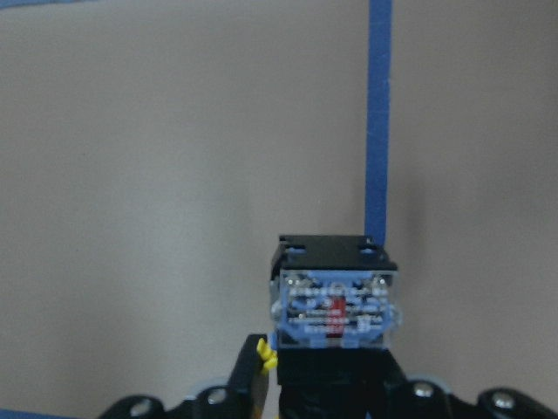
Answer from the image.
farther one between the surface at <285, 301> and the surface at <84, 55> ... The surface at <84, 55>.
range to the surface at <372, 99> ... 19 centimeters.
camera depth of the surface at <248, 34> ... 19 centimeters.
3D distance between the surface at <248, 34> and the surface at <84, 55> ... 9 centimeters.
